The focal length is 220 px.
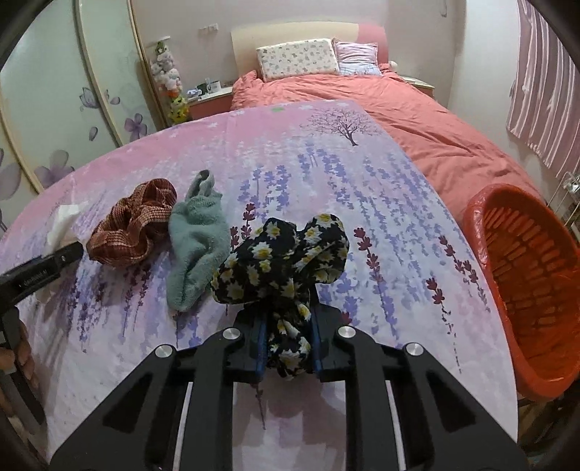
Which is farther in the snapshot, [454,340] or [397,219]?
[397,219]

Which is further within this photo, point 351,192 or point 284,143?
point 284,143

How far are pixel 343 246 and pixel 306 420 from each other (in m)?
0.090

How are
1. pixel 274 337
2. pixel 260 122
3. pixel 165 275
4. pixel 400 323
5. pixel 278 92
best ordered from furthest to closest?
pixel 278 92
pixel 260 122
pixel 165 275
pixel 400 323
pixel 274 337

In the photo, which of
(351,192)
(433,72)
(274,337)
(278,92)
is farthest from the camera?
(433,72)

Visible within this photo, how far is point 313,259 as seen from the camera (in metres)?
0.100

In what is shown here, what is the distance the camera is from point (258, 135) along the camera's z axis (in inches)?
10.58

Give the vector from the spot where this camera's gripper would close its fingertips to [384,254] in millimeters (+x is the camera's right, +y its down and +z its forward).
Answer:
(62, -24, 11)

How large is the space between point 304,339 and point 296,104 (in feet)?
1.228

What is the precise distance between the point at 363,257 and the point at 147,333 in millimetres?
153

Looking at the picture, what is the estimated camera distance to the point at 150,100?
1.530m

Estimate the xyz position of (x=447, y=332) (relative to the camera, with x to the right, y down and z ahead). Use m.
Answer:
(0.094, 0.057, 0.100)

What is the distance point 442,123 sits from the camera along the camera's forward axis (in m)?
0.853

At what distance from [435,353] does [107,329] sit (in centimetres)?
22.1

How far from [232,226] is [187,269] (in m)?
0.054

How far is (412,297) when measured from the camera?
118mm

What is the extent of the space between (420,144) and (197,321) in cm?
92.4

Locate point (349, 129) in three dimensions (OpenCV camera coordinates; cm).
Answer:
(7.7, -13.7, 26.0)

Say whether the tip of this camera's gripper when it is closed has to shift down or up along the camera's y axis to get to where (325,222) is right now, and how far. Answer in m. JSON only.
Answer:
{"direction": "up", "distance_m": 0.043}

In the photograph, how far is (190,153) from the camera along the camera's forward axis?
0.868 feet

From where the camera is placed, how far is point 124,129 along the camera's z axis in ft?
3.913

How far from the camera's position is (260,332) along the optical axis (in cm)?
8.1

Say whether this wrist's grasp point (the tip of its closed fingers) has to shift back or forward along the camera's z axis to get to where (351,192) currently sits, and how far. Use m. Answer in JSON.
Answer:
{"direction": "forward", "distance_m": 0.052}

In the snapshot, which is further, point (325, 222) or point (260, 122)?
point (260, 122)

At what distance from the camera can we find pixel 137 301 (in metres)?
0.132

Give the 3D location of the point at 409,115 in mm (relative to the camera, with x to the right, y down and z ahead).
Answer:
(618, -623, 918)

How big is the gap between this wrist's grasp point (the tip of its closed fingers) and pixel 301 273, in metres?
0.039
